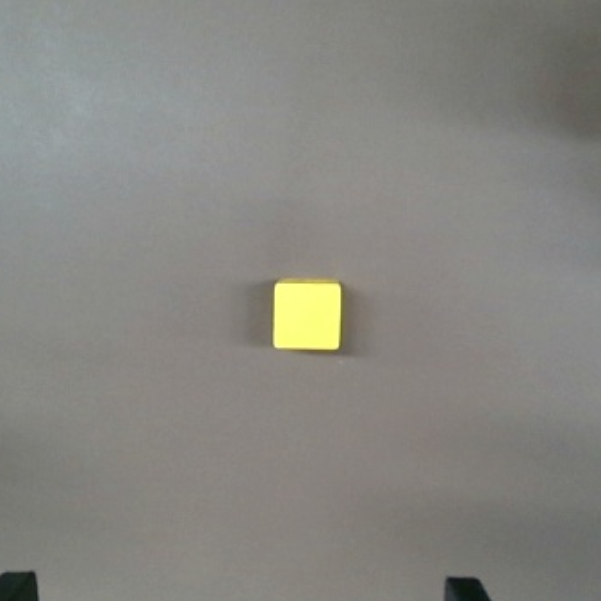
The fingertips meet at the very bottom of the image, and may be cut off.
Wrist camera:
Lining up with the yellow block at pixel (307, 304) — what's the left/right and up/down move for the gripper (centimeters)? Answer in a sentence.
The in-plane displacement between the gripper axis and the yellow block at pixel (307, 304) amounts to 2.5 cm to the right and 4.8 cm up.

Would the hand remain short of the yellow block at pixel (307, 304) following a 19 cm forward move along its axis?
yep

